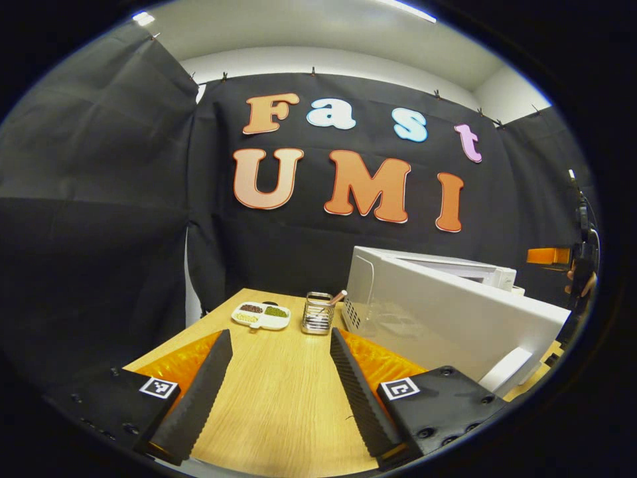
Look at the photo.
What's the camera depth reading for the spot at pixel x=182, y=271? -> 0.797 m
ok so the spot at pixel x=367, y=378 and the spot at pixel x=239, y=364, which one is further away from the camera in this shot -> the spot at pixel x=239, y=364
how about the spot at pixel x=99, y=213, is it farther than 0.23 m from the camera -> yes
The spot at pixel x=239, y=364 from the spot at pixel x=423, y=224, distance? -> 0.863 m
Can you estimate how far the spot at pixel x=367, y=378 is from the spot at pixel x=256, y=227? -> 0.828 m
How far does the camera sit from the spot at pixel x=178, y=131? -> 0.687 m
